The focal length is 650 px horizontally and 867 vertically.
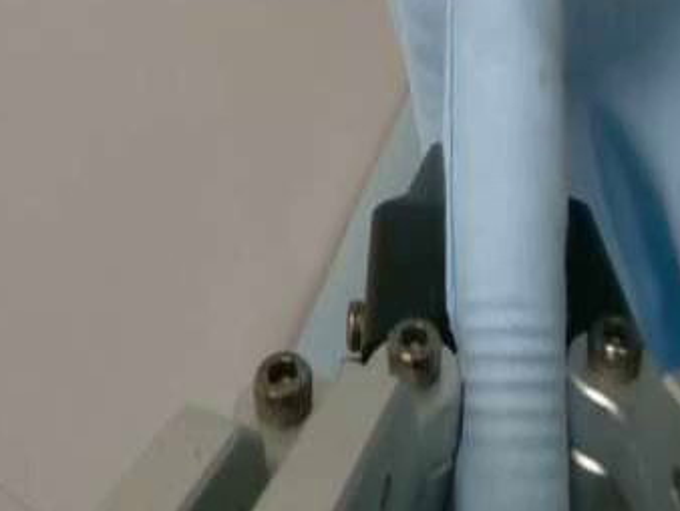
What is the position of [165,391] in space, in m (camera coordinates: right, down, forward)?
(-0.145, 0.085, 0.578)

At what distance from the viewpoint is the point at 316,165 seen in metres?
0.697

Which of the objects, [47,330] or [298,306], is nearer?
[47,330]

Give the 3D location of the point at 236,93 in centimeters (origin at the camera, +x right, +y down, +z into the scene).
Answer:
(-9.8, -11.7, 63.4)

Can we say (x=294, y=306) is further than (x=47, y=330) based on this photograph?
Yes

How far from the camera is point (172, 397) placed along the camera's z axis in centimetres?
57.9

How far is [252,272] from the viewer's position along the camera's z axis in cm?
63.9

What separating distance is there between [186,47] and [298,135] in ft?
0.446

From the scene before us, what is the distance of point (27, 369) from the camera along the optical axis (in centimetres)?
50.9

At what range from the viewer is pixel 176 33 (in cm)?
59.5

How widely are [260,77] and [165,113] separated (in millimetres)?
106

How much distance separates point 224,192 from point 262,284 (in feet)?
0.252

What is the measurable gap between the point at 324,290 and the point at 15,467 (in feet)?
0.913

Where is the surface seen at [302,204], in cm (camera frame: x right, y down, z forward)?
(-3.7, -4.0, 68.3)

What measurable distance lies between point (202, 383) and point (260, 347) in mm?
64

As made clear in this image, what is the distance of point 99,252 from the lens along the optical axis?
1.789 feet

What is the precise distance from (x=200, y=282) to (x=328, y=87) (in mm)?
220

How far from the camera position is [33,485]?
509 mm

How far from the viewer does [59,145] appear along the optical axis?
528mm

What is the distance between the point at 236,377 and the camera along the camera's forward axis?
62.2cm
